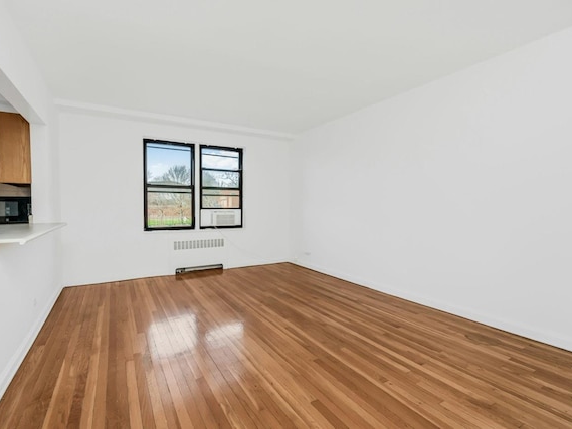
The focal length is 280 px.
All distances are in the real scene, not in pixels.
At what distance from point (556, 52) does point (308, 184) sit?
163 inches

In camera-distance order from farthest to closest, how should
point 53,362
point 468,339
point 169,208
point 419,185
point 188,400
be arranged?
point 169,208 → point 419,185 → point 468,339 → point 53,362 → point 188,400

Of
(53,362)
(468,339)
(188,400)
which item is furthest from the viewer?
(468,339)

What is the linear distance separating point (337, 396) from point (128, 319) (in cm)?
257

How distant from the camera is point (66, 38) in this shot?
2675mm

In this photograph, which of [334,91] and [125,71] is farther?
[334,91]

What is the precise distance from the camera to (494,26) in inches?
103

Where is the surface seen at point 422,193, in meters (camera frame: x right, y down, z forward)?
(1.91, -0.30, 3.94)

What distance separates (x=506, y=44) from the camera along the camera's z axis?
293cm

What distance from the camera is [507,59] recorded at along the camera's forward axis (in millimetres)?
3095

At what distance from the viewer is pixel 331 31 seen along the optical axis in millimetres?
2638

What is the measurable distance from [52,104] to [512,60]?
5926 millimetres

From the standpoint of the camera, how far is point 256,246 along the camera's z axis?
6452 mm

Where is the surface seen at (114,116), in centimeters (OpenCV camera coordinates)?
(-297, -170, 470)

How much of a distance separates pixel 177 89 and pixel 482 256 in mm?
4492

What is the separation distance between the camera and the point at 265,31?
2618mm

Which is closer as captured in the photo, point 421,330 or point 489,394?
point 489,394

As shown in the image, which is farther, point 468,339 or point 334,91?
point 334,91

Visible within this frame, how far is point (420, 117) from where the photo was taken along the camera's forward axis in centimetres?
396

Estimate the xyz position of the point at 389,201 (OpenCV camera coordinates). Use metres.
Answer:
(1.61, -0.21, 4.39)

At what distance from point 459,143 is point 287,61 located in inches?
92.4

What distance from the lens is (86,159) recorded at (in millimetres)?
4654

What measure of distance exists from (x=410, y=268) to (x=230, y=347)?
9.12ft
